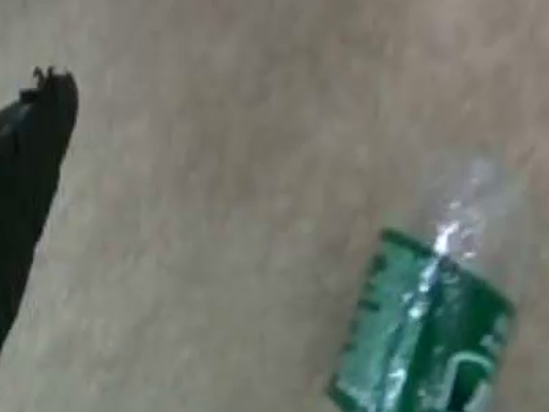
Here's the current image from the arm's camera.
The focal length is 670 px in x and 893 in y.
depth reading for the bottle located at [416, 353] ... 24.9 cm
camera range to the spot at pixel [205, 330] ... 32.5 cm
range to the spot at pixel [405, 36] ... 33.6 cm
